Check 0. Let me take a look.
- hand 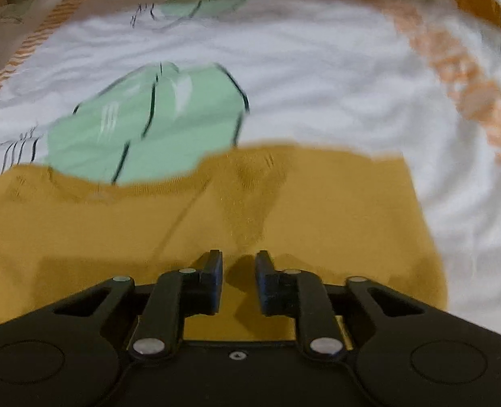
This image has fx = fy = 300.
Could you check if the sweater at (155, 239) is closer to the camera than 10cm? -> no
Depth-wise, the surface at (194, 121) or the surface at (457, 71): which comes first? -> the surface at (194, 121)
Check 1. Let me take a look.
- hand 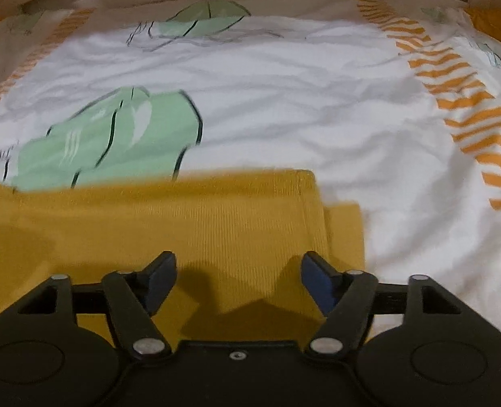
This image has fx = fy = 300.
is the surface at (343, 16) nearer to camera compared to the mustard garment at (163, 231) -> no
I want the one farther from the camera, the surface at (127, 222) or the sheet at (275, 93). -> the sheet at (275, 93)
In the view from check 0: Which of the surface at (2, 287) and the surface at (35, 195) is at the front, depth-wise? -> the surface at (2, 287)
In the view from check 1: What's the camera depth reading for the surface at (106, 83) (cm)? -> 37.0cm
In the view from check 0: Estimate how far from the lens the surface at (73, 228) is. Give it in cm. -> 19.8cm
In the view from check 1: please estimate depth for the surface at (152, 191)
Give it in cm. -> 21.2cm
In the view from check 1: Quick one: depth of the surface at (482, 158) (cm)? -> 21.8cm
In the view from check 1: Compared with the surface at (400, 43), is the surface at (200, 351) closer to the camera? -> yes
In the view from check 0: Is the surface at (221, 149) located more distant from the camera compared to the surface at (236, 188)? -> yes
